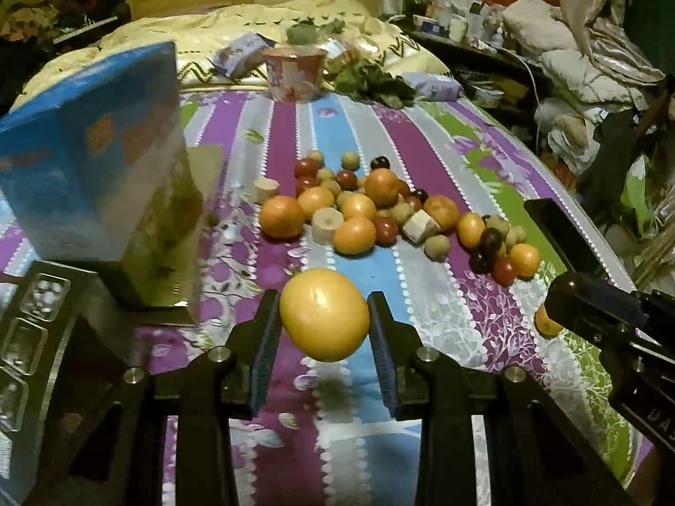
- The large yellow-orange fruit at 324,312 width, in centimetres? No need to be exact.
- 3 cm
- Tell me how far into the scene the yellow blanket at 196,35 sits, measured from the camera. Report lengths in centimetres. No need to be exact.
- 74 cm
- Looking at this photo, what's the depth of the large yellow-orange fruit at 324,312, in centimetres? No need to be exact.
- 10 cm
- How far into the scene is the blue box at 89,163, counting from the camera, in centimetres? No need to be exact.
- 11 cm
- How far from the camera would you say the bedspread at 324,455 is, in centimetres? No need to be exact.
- 15 cm
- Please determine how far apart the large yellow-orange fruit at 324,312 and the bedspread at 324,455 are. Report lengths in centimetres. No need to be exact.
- 13 cm
